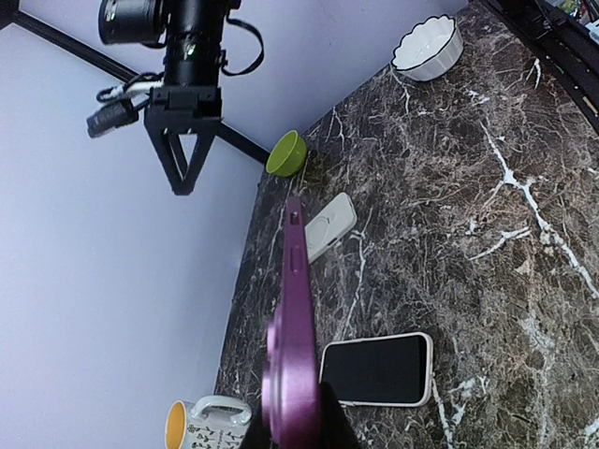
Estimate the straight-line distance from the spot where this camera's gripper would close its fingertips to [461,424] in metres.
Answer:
0.226

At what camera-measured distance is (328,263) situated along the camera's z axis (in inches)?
18.92

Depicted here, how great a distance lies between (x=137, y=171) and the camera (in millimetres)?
709

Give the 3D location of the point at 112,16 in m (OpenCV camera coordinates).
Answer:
(-0.168, -0.196, 0.225)

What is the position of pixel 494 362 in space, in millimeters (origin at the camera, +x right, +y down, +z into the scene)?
(175, 119, 222)

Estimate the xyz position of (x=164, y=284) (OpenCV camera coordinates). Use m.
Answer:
(-0.277, 0.129, 0.652)

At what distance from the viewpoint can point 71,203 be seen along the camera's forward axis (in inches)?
22.80

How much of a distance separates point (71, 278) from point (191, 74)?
1.632ft

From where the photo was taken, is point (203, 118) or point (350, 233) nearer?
point (203, 118)

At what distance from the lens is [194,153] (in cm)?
27.5

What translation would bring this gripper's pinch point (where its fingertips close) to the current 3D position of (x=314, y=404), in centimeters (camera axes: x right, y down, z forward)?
(0.2, -2.1, -3.9)

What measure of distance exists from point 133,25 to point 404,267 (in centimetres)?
38.9

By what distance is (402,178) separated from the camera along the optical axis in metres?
0.427

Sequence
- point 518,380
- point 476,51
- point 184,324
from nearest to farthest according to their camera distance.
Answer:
point 518,380, point 476,51, point 184,324

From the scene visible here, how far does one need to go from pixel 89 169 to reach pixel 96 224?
0.456 ft

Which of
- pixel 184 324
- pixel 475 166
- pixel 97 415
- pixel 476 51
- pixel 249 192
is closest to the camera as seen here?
pixel 475 166

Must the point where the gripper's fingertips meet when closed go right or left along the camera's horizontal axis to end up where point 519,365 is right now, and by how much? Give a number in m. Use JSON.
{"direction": "right", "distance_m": 0.186}

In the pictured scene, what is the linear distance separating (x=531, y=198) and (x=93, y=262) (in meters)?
0.722

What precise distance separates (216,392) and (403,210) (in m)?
0.491

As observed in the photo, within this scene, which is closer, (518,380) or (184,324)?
(518,380)

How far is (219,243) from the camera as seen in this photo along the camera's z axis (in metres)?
0.782

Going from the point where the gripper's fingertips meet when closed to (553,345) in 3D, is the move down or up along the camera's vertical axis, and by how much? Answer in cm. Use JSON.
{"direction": "down", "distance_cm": 4.3}

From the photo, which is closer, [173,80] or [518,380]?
[518,380]

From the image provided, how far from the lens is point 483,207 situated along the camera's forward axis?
0.301 meters

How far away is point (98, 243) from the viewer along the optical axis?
23.26 inches

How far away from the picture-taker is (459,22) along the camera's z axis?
1.503ft

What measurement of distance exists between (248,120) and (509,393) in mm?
885
